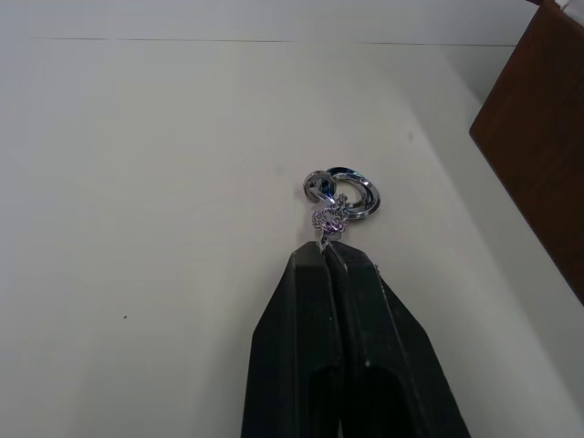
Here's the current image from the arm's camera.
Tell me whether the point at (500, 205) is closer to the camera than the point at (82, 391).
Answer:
No.
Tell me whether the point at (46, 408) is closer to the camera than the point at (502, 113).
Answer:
Yes.
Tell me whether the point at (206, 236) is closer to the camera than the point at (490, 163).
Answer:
Yes.
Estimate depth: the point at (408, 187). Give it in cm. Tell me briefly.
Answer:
The point at (408, 187) appears at a camera distance of 13.0 cm.
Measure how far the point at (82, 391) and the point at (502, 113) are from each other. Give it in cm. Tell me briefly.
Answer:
The point at (82, 391) and the point at (502, 113) are 15.5 cm apart.
